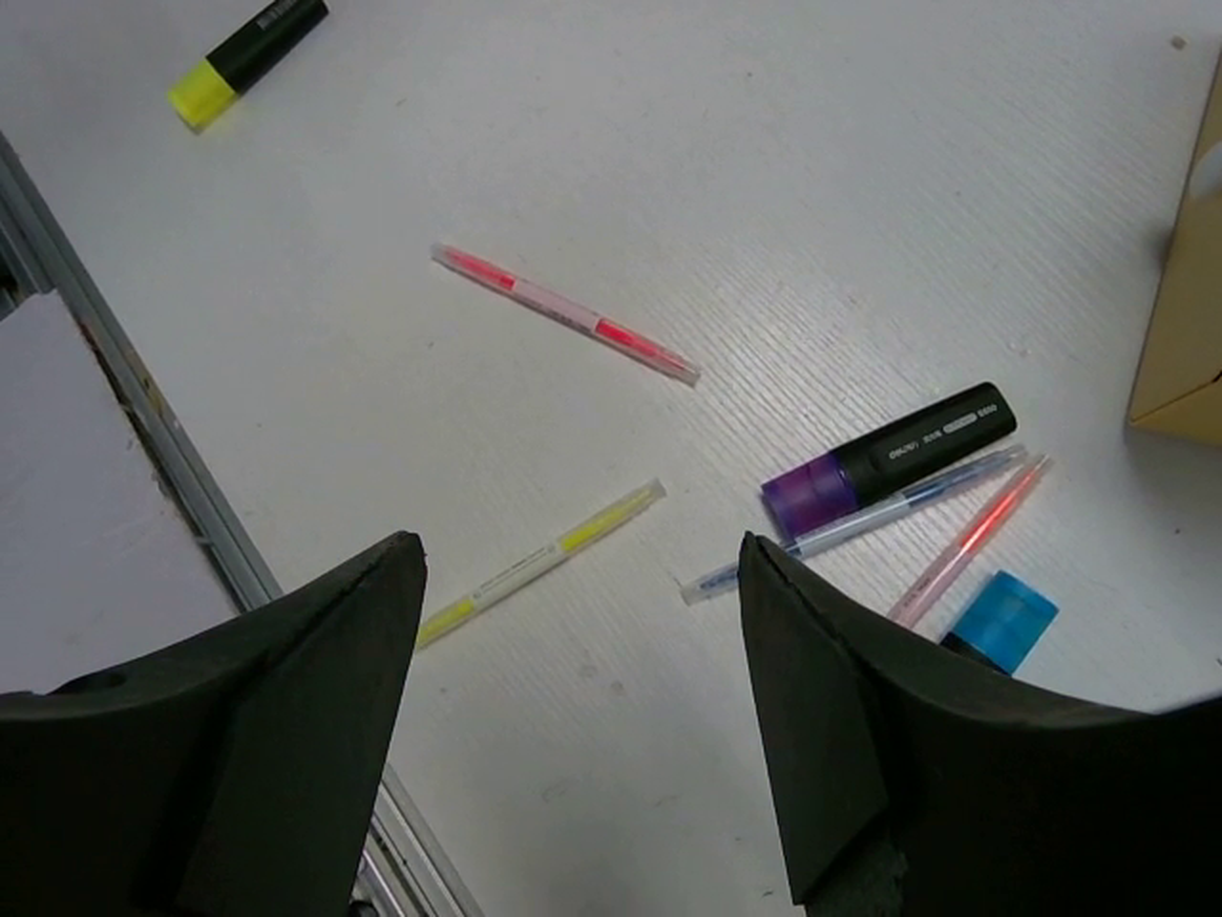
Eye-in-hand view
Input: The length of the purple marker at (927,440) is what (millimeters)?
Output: It's 105 millimeters long.
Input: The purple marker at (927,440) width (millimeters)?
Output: I'd say 25 millimeters.
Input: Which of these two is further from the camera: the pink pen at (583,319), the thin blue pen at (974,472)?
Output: Probably the pink pen.
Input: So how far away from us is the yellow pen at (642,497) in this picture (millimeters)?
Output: Approximately 338 millimeters.
